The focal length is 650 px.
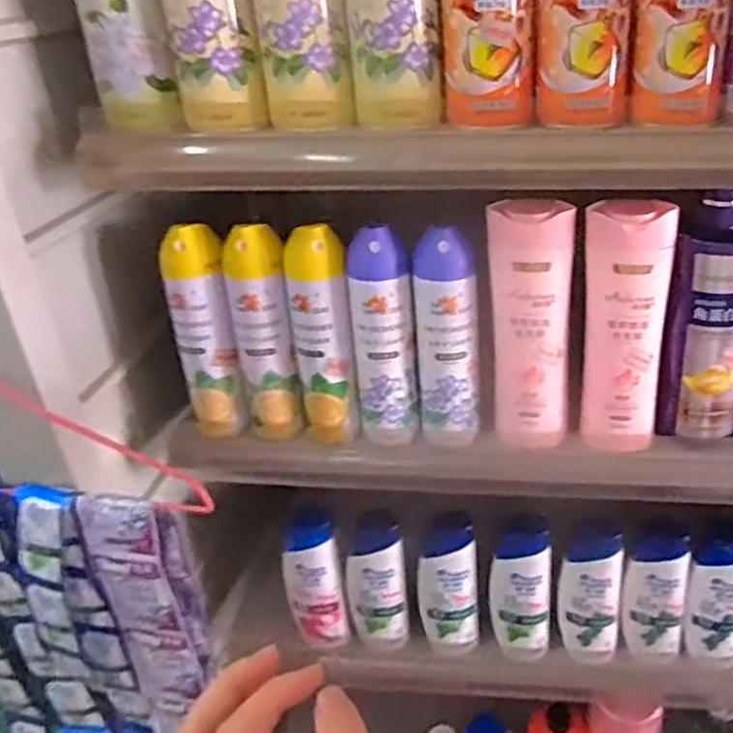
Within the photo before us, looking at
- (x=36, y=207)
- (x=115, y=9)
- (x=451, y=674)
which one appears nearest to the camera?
(x=115, y=9)

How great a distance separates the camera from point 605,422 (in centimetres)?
54.7

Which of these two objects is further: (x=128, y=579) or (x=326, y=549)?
(x=326, y=549)

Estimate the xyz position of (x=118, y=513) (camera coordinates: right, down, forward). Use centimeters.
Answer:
(-17.0, 9.8, 52.6)

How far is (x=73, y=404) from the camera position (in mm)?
534

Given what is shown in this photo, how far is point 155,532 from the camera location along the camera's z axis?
0.53 meters

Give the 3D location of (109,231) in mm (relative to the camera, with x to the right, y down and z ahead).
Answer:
(-235, -131, 646)

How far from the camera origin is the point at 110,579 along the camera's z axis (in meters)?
0.56

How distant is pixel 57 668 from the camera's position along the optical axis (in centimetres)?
64.6

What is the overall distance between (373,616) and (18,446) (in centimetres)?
38.5

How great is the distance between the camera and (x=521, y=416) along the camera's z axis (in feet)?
1.82

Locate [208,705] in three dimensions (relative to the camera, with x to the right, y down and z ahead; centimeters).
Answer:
(-5.9, 13.1, 30.2)

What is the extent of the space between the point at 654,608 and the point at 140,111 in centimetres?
64.4

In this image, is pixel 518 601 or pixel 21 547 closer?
pixel 21 547

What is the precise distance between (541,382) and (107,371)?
0.38 m

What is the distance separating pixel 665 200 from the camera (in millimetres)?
459

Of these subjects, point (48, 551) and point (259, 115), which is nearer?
point (259, 115)

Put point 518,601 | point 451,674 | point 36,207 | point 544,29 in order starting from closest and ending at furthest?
point 544,29, point 36,207, point 518,601, point 451,674

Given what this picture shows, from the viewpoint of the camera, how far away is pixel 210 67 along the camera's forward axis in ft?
1.48

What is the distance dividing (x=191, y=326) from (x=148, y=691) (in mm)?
303

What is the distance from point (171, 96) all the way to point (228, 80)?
2.23 inches

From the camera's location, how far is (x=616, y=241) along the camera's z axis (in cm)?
45.7

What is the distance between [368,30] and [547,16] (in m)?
0.12
